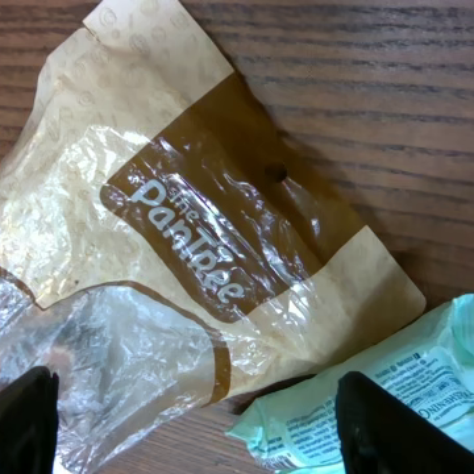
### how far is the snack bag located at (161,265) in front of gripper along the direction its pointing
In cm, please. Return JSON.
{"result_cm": 6.4}

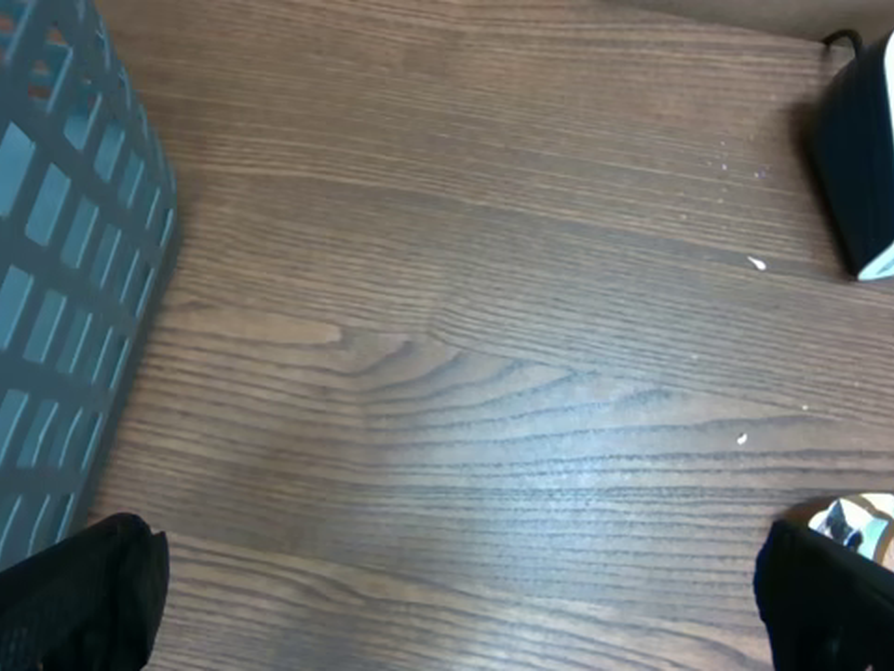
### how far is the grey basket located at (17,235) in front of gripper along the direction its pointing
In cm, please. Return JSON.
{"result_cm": 11.0}

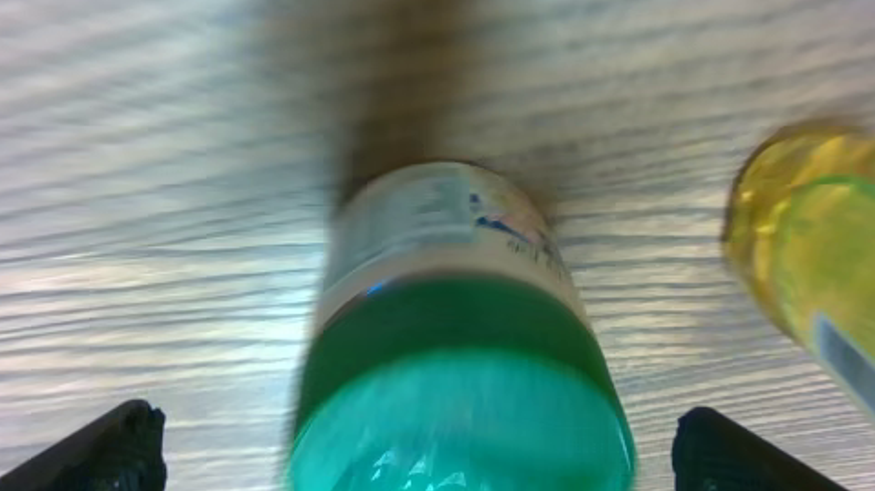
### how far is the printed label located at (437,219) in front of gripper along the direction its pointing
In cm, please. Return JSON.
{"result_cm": 4.8}

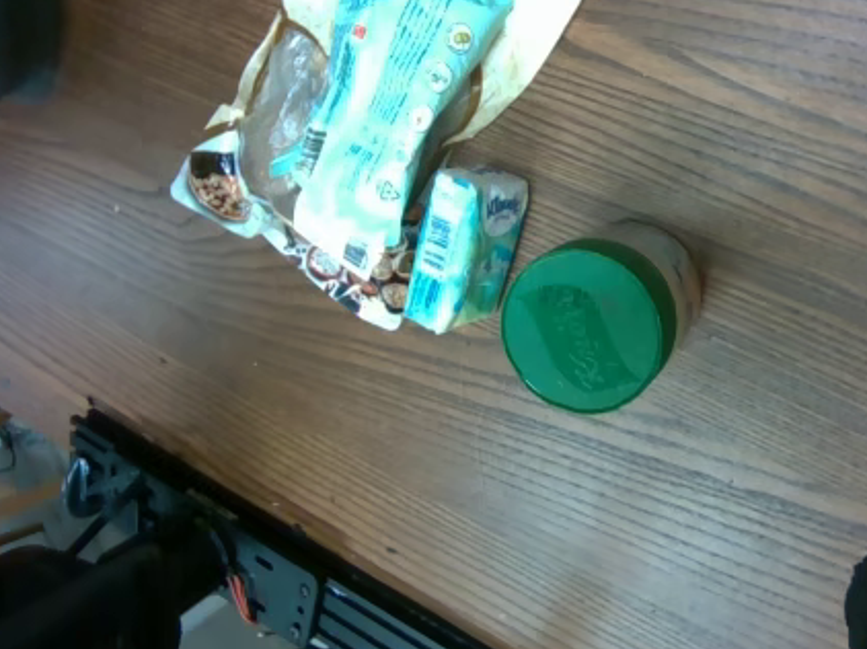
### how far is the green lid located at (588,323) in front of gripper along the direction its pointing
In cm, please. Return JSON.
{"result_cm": 15.9}

